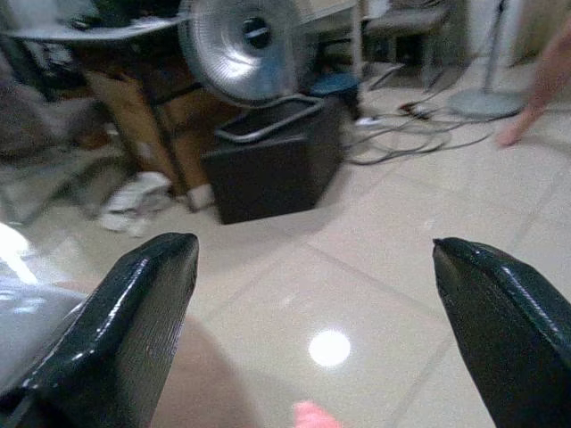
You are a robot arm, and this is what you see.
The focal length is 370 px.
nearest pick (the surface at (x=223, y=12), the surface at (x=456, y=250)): The surface at (x=456, y=250)
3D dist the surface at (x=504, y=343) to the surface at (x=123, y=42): 123.9 cm
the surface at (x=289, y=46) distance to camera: 115.9 cm
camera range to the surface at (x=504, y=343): 7.2 cm
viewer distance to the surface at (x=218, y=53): 108.1 cm
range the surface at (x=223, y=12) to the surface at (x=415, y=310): 99.3 cm
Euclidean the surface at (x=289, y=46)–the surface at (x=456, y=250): 119.9 cm
